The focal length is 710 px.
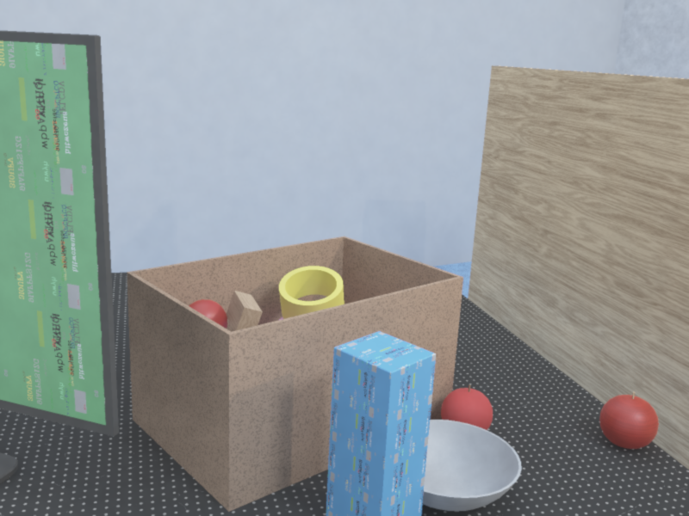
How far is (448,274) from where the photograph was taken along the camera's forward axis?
3.310ft

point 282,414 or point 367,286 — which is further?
point 367,286

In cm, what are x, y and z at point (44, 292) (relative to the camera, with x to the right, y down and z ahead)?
(-29.2, 3.4, 68.8)

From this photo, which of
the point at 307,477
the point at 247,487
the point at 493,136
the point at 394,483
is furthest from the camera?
the point at 493,136

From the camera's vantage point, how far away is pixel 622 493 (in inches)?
35.05

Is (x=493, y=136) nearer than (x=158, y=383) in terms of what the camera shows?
No

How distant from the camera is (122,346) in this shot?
124.6cm

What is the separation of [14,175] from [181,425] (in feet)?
1.234

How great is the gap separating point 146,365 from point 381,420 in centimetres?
37.6

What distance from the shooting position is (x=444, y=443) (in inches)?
36.97

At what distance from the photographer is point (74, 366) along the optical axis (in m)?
0.700

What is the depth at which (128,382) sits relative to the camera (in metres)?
1.116

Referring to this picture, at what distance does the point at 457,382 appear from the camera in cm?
117.2

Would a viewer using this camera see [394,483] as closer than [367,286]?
Yes

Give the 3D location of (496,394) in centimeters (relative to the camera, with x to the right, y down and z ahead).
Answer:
(24.4, 21.9, 113.6)

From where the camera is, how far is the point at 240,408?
2.596 ft

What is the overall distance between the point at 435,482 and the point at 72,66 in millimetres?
630

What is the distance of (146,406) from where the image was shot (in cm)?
95.9

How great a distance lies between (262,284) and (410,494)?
1.430 feet

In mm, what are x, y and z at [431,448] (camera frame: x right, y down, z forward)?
(114, 252, 935)

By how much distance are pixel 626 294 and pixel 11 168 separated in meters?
1.051

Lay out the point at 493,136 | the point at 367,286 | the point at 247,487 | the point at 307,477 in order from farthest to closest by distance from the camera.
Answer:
the point at 493,136, the point at 367,286, the point at 307,477, the point at 247,487

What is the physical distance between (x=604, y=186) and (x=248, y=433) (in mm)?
876
